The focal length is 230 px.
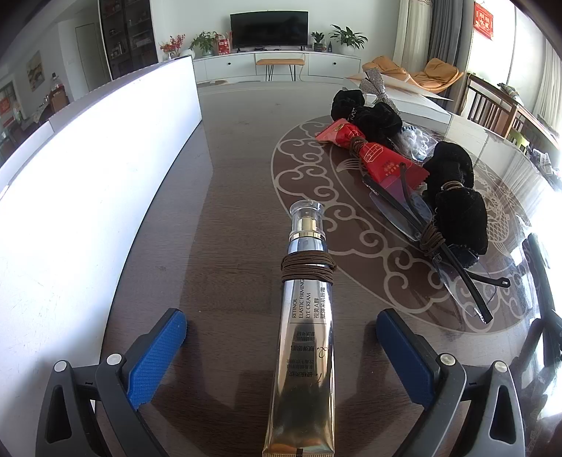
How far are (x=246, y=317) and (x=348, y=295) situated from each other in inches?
2.34

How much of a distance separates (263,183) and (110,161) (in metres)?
0.123

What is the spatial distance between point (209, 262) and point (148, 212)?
3.24 inches

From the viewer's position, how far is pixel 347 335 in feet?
0.355

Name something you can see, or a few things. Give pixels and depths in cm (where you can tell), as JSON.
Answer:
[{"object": "gold eye cream tube", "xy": [304, 359], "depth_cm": 8.1}, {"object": "red packet", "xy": [374, 153], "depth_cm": 18.4}, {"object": "white board", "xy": [102, 175], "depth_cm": 10.8}, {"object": "silver bow", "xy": [374, 87], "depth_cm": 27.2}, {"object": "brown elastic band", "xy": [308, 268]}]

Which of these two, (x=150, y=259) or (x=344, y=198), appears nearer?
(x=150, y=259)

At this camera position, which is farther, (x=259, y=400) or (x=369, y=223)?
(x=369, y=223)

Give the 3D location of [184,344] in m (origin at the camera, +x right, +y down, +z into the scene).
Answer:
(-0.053, 0.063, 0.103)

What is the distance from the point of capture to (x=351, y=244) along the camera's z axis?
0.483ft

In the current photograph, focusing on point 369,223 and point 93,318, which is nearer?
point 93,318

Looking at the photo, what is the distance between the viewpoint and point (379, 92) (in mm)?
271

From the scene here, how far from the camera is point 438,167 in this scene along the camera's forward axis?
155mm

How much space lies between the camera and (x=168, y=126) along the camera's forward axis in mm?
195

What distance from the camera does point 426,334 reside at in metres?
0.104

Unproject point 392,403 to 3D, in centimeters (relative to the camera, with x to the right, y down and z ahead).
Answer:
(5.9, 9.0, 8.1)

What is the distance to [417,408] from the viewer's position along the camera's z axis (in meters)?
0.076

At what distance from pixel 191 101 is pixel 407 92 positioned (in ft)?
1.466

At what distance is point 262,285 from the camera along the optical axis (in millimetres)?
128
